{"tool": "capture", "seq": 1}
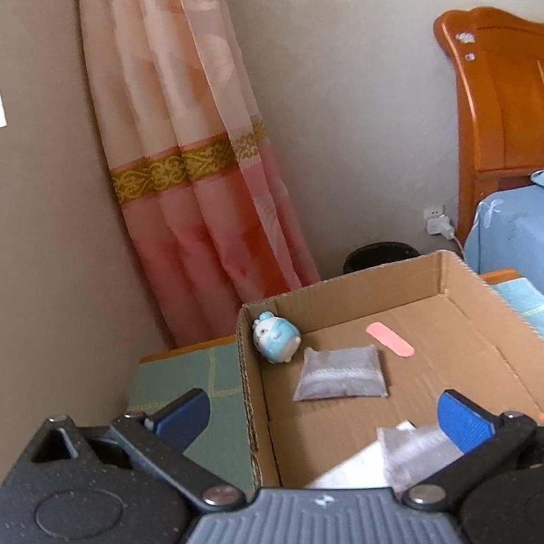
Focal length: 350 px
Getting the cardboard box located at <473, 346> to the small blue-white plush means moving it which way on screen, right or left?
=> Left.
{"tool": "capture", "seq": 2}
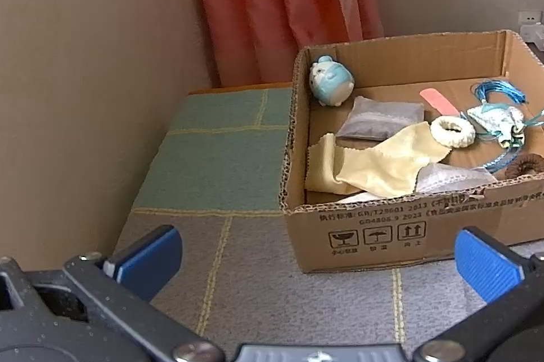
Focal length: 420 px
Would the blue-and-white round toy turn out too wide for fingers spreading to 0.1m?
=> No.
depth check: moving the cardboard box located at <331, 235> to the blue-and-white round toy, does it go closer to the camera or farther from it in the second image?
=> Farther.
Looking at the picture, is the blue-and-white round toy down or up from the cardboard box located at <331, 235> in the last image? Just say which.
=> Up.
